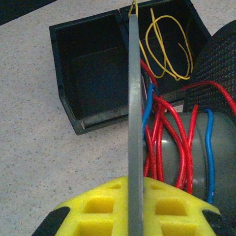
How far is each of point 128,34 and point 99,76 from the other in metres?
0.100

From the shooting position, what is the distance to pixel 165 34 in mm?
380

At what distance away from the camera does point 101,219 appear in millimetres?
59

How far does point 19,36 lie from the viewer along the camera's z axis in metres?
0.434

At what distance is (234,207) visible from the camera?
96 millimetres

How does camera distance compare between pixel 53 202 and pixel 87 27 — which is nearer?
pixel 53 202

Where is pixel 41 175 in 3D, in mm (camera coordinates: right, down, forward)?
(-121, 91, 313)

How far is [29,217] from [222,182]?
292mm

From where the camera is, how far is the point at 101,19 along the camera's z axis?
323mm

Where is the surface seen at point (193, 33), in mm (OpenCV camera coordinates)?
(128, -143, 313)

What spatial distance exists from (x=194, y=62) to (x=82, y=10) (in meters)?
0.285

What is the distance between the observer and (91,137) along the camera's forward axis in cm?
32.6

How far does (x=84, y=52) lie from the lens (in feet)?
1.247

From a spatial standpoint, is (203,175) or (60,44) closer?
(203,175)

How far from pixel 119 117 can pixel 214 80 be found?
0.182m

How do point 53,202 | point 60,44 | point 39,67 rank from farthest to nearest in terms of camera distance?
point 39,67, point 60,44, point 53,202

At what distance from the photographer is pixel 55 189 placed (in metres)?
0.302
